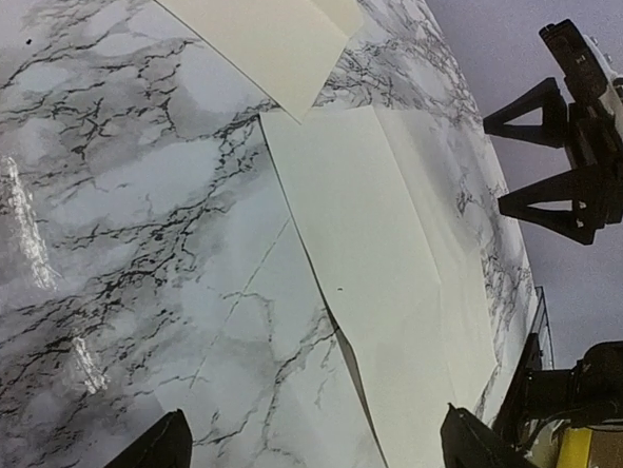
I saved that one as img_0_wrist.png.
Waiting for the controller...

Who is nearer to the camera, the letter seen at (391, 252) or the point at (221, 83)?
the point at (221, 83)
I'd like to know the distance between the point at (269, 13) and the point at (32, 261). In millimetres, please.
187 mm
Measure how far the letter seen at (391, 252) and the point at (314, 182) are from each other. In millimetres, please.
70 mm
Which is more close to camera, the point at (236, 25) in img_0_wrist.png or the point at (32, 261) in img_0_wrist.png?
the point at (32, 261) in img_0_wrist.png
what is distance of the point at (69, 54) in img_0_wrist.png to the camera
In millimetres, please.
108 mm
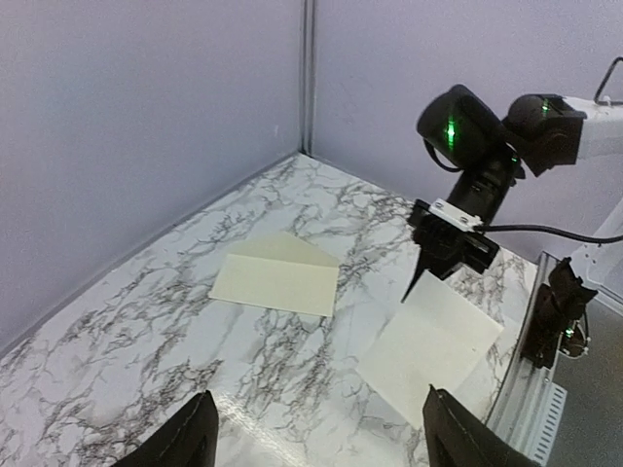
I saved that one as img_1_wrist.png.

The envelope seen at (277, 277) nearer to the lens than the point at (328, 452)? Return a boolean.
false
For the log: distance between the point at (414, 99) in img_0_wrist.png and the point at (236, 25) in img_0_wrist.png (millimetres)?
180 mm
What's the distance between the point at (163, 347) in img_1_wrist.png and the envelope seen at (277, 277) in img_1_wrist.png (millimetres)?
239 mm
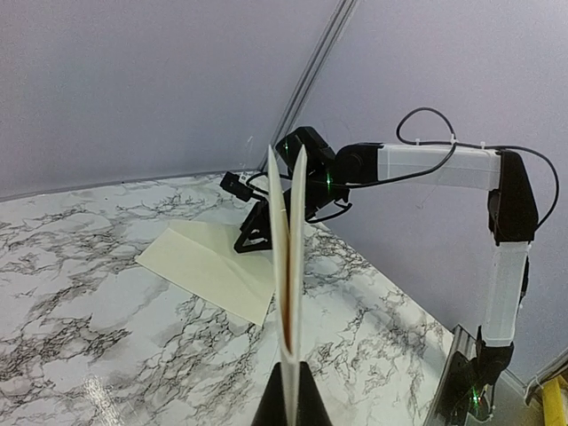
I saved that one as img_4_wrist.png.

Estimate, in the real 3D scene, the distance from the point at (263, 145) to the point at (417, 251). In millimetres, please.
525 mm
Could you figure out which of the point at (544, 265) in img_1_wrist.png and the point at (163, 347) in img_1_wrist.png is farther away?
the point at (544, 265) in img_1_wrist.png
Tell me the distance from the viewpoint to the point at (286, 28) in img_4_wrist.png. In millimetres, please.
632 mm
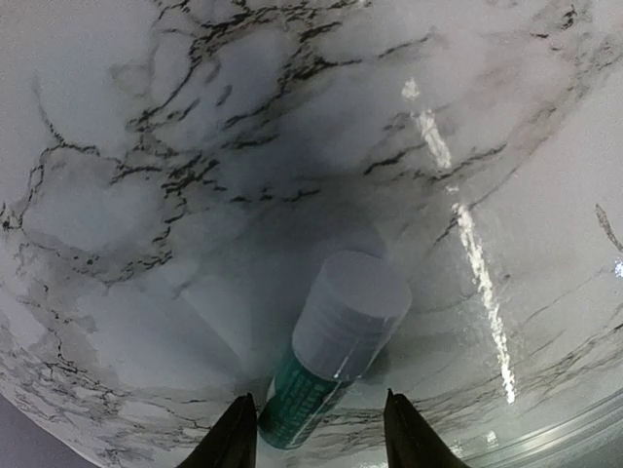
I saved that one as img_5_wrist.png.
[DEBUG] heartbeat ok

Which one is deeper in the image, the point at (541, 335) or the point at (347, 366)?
the point at (541, 335)
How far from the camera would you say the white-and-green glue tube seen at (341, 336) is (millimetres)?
60 mm
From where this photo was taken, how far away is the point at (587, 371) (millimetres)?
99 mm
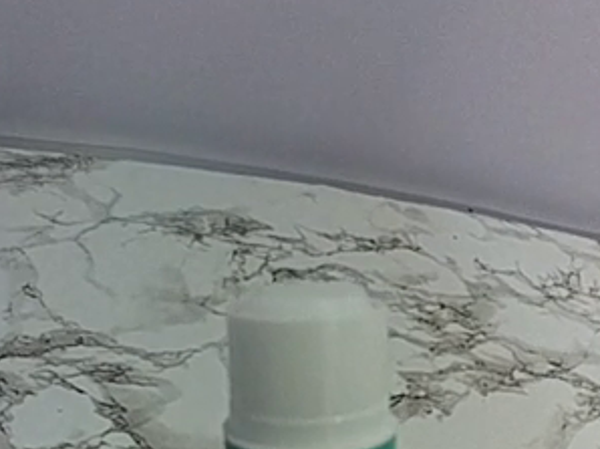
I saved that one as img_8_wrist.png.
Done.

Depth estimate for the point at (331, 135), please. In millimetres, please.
613 mm
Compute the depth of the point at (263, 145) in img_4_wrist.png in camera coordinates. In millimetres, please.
868 mm
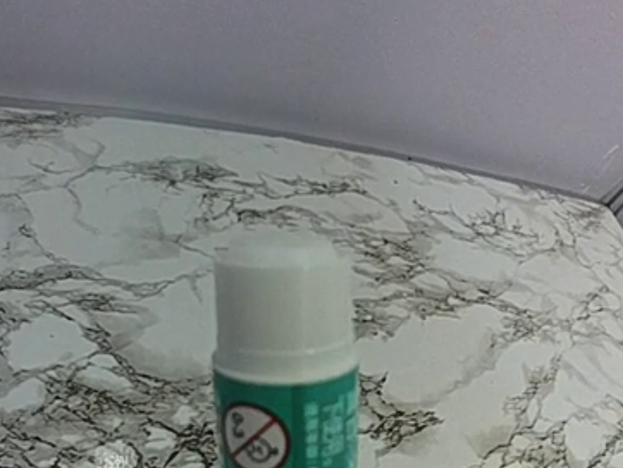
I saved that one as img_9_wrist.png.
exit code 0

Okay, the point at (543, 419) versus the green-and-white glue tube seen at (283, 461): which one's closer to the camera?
the green-and-white glue tube seen at (283, 461)
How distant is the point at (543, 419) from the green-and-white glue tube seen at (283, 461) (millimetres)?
479 mm
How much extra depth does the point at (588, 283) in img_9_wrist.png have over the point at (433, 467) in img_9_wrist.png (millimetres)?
289 mm
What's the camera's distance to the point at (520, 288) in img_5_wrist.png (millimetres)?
77 mm
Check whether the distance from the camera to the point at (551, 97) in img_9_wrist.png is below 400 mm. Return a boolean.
false
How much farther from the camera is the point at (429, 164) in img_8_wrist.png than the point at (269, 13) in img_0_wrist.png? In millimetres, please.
472 mm
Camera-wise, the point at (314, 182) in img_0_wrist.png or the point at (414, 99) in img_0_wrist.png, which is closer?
the point at (314, 182) in img_0_wrist.png
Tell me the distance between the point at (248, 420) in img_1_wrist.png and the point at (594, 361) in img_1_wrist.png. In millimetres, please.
632 mm
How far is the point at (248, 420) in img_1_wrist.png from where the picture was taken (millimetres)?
404 mm
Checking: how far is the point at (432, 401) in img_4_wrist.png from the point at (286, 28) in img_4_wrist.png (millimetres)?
853 mm
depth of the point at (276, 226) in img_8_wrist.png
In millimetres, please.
547 mm
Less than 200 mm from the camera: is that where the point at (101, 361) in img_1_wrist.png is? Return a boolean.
false
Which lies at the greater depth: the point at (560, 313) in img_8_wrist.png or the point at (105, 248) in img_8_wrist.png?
the point at (560, 313) in img_8_wrist.png
